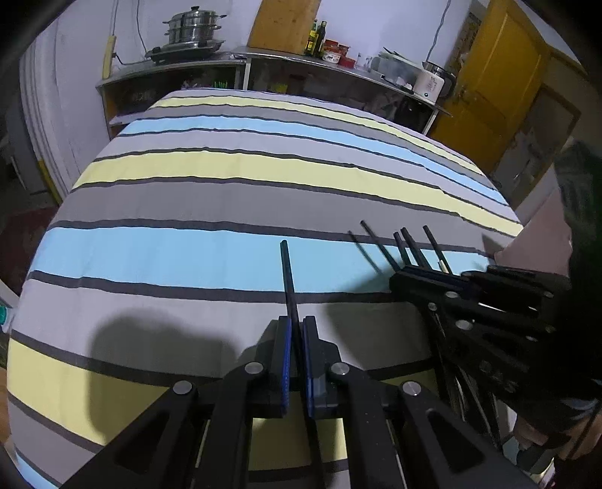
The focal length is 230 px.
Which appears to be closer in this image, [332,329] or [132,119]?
[332,329]

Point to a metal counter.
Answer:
[305, 59]

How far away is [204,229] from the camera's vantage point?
0.15 meters

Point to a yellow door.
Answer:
(496,75)

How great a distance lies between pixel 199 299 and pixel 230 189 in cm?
9.7

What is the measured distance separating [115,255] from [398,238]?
0.729ft

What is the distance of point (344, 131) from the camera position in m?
0.30

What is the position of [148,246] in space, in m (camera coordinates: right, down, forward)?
(-0.101, -0.011, 0.133)

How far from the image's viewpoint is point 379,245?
0.18 metres

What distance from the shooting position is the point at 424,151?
0.35 m

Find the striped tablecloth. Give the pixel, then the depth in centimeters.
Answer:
(225, 196), 17.2 centimeters

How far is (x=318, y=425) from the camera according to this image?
100mm

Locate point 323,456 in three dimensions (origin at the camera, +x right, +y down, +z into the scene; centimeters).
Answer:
(1.3, 10.2, 9.0)

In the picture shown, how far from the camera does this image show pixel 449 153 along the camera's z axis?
0.41 metres

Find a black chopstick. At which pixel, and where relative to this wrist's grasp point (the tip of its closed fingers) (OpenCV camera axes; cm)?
(286, 271), offset (-0.7, -2.9, 1.7)

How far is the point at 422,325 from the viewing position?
0.15 meters

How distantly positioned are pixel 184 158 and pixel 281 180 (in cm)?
10.0

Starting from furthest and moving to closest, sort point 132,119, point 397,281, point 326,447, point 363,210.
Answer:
point 132,119
point 363,210
point 397,281
point 326,447

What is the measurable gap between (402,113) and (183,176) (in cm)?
163.3

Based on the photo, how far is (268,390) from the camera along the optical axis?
0.238 ft

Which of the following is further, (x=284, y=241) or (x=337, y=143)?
(x=337, y=143)
